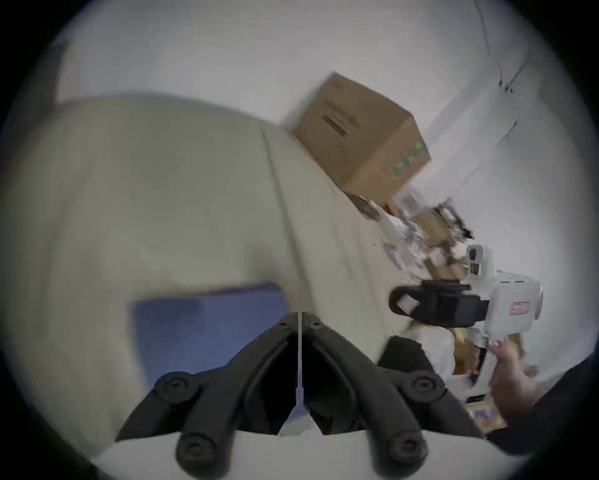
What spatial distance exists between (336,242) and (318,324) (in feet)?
1.394

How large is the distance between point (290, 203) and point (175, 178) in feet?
1.018

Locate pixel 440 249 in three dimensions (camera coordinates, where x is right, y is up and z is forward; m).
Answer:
(1.116, -0.068, 1.130)

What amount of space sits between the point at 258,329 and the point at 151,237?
0.223m

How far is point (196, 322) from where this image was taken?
0.187 m

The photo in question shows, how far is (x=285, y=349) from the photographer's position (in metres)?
0.074

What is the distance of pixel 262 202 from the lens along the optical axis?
1.402 ft

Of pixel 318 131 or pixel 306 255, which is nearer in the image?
pixel 306 255

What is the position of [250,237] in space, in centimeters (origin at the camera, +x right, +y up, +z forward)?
(-9.7, 0.7, 34.2)

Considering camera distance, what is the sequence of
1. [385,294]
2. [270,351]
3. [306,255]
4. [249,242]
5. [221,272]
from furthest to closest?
[385,294] > [306,255] > [249,242] > [221,272] > [270,351]

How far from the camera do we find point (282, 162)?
2.144 ft

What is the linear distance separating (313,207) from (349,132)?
1.722 feet

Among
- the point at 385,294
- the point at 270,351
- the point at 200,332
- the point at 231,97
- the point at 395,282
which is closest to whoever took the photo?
the point at 270,351

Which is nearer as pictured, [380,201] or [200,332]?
[200,332]

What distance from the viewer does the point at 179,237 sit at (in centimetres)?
25.3

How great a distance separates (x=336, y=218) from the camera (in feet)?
1.992

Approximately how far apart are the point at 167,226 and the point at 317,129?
97.4cm

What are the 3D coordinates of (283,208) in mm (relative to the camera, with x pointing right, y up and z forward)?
(-44, 86, 461)

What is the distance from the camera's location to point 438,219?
1430 mm

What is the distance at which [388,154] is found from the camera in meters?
0.705

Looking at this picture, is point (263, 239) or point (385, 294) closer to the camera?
point (263, 239)

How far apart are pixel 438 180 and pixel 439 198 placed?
280mm

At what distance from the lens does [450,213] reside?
5.426 ft
